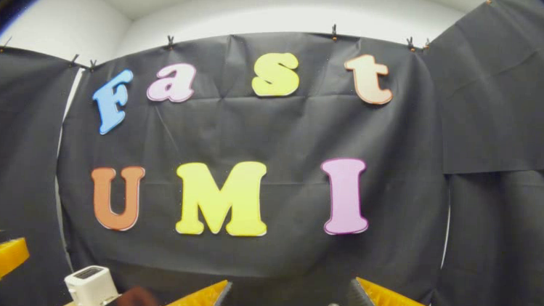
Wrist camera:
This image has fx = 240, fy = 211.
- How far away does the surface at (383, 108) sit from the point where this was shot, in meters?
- Roughly 0.864 m from the viewpoint.
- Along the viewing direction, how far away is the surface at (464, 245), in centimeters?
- About 57.5 cm.
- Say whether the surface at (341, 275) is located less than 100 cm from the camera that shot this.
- Yes
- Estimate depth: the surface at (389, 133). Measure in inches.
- Close to 32.2 in.
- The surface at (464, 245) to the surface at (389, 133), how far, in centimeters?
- 57.4 cm
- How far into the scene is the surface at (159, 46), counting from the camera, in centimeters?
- Around 105.4 cm.
